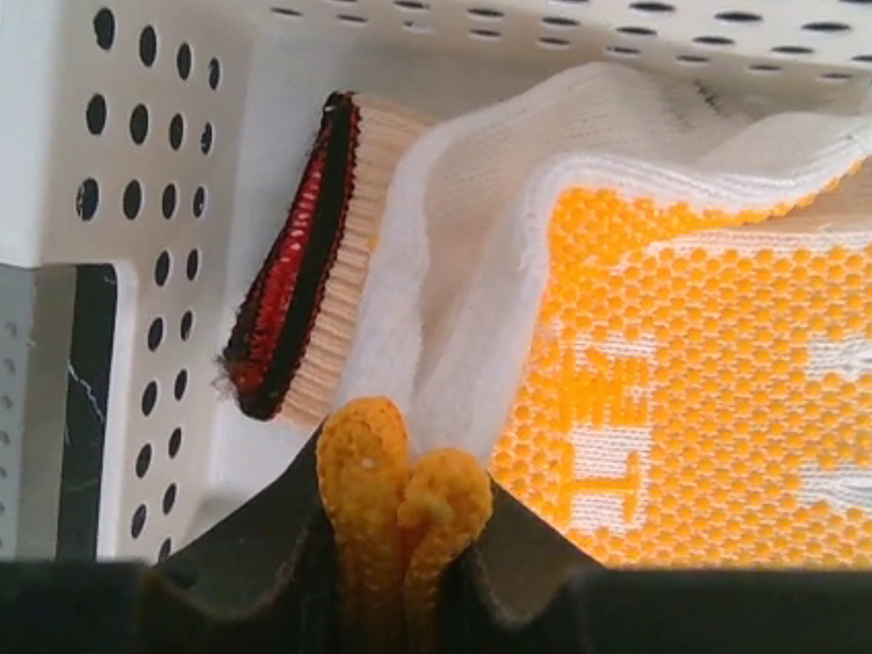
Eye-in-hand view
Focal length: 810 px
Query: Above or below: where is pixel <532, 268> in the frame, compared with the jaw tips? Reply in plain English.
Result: Pixel <532, 268> appears above the jaw tips in the frame.
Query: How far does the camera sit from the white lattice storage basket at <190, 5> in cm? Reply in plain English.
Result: Along the camera's viewing axis, the white lattice storage basket at <190, 5> is 16.3 centimetres out.
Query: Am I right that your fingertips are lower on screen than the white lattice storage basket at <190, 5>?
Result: Yes.
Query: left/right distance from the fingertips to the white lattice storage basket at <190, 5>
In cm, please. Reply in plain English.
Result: The left/right displacement of the white lattice storage basket at <190, 5> relative to the tool tip is 4.2 centimetres to the left.
